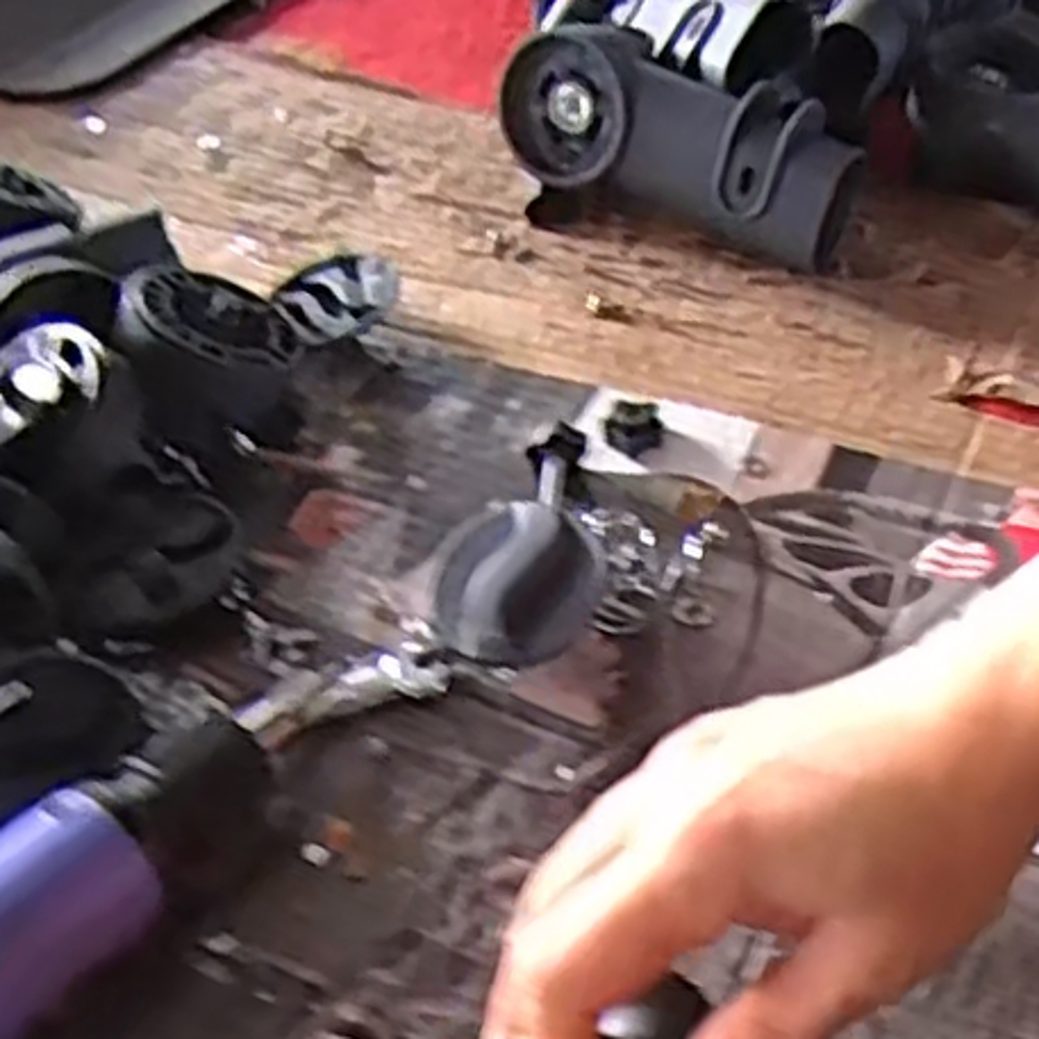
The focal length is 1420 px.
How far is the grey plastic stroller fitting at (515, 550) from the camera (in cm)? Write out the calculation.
Opposite edges: (583, 447), (428, 605)
True size ≈ 7.2 cm
Size in pixels = √((583 - 428)² + (605 - 447)²) = 221 px
Depth = focal length · true size / size in pixels = 1420 · 7.2 / 221 = 46.3 cm
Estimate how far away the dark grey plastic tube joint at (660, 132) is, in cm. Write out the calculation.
Opposite edges: (501, 81), (853, 196)
True size ≈ 15.9 cm
Size in pixels = √((853 - 501)² + (196 - 81)²) = 370 px
Depth = focal length · true size / size in pixels = 1420 · 15.9 / 370 = 61.0 cm
